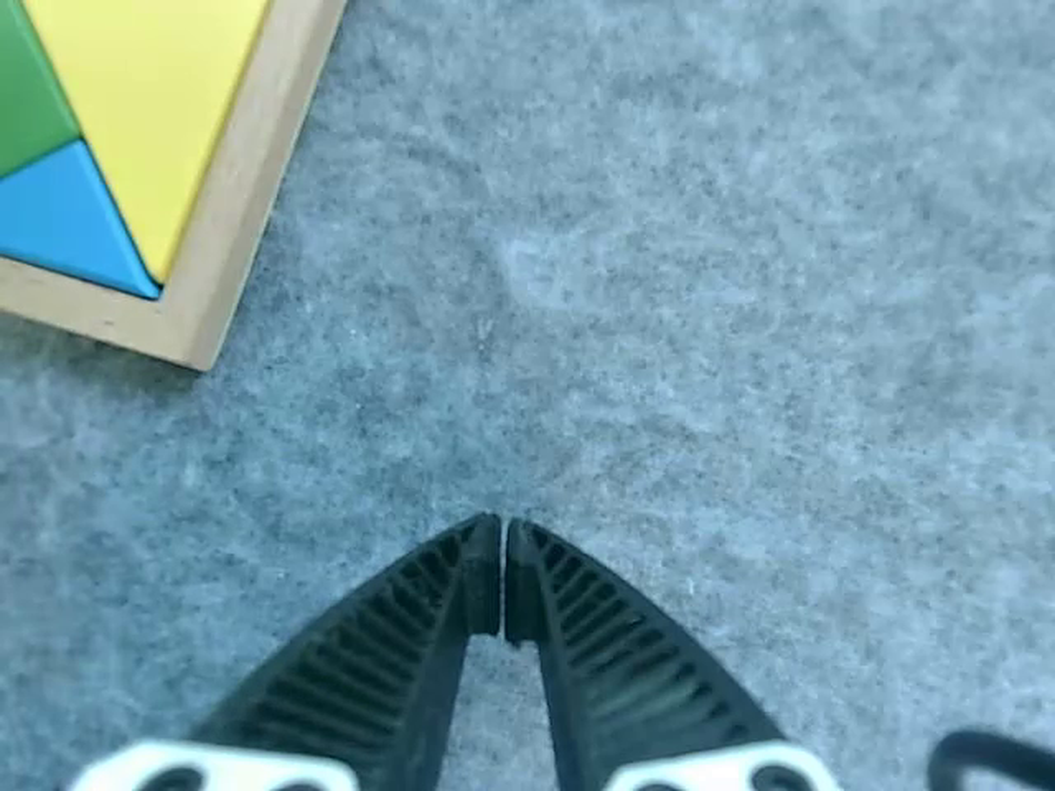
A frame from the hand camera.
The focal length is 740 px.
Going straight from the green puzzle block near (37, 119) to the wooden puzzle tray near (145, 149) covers two centimetres.
